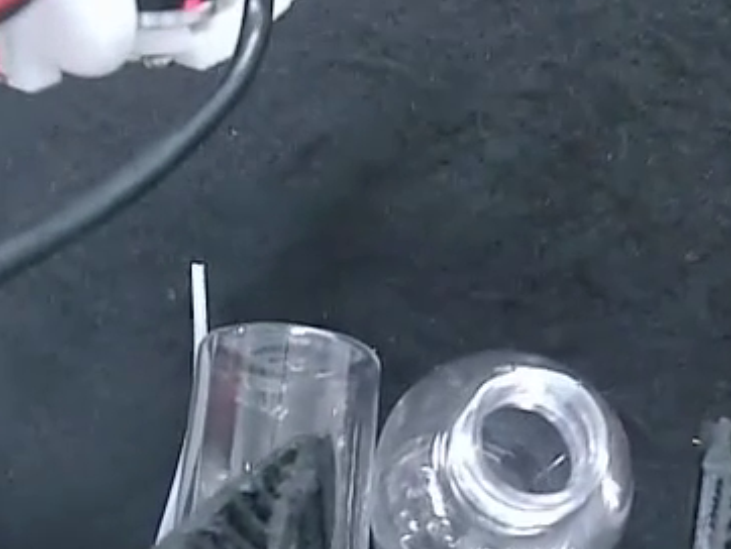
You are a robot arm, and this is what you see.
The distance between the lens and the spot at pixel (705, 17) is 28 cm.
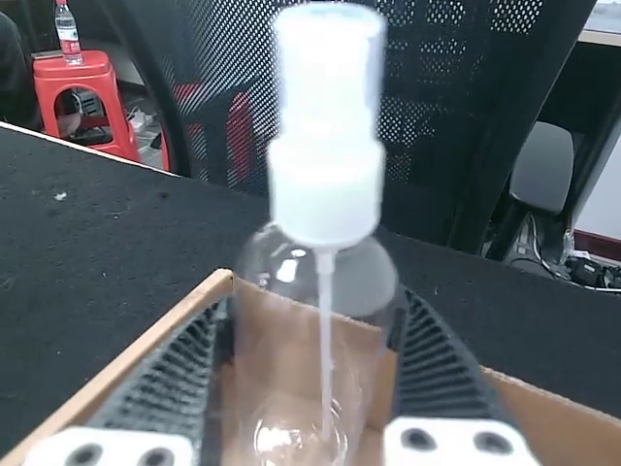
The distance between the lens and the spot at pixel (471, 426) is 8 cm.
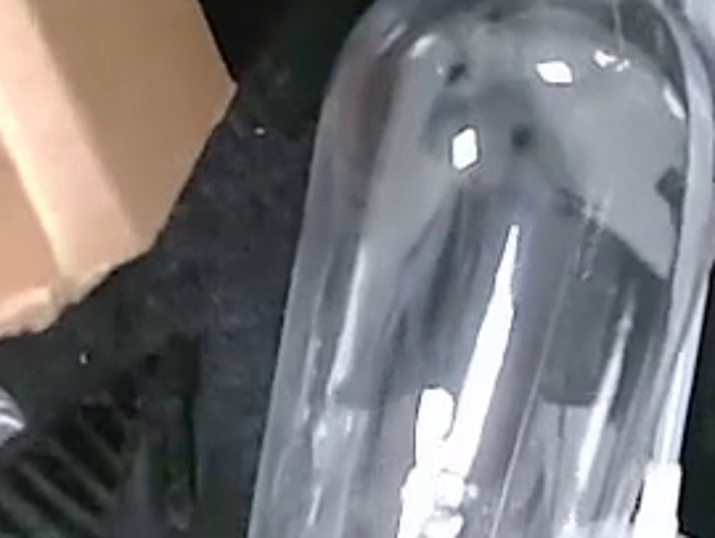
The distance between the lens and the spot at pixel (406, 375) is 12 cm.
